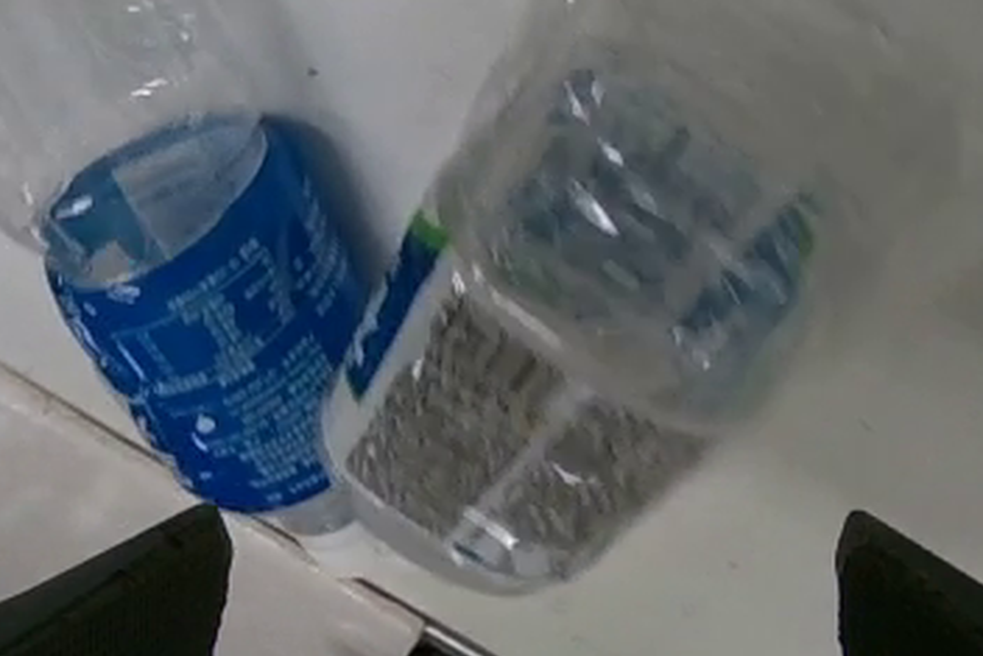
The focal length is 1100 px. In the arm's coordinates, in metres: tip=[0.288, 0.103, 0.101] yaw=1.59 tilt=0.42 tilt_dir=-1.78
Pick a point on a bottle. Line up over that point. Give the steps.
Bottle: pixel (828, 18)
Going straight down, the gripper lands at: (606, 402)
Gap right in the image ≈ 0.012 m
Gap up in the image ≈ 0.037 m
Image right, in the arm's axes = (cos(yaw), sin(yaw)) = (cos(1.59), sin(1.59)) = (-0.019, 1.000)
Image up, in the arm's axes = (-sin(yaw), cos(yaw)) = (-1.000, -0.019)
Move = gap right × image right + gap up × image up = 0.012 × (-0.019, 1.000) + 0.037 × (-1.000, -0.019) = (-0.037, 0.011) m
Target = tip + move = (0.288, 0.103) + (-0.037, 0.011) = (0.251, 0.114) m
Distance to move = √((-0.037)² + 0.011²) = 0.039 m
Already lined up (within 0.02 m)? 0.039 ≥ 0.02, so no
